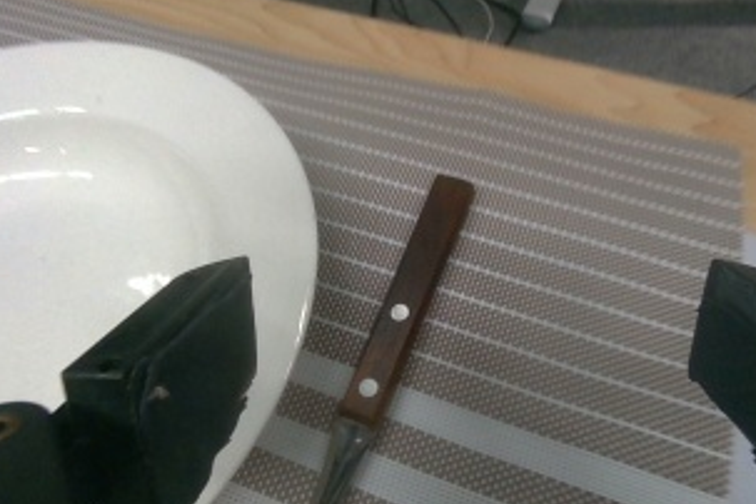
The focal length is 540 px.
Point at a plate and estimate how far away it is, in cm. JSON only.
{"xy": [41, 223], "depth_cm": 20.3}
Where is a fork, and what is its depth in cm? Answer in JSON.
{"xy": [390, 335], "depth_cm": 17.6}
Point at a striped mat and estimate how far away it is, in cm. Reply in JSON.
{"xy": [590, 373], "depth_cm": 17.7}
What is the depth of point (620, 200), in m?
0.215
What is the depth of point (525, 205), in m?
0.213
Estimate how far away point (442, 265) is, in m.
0.194
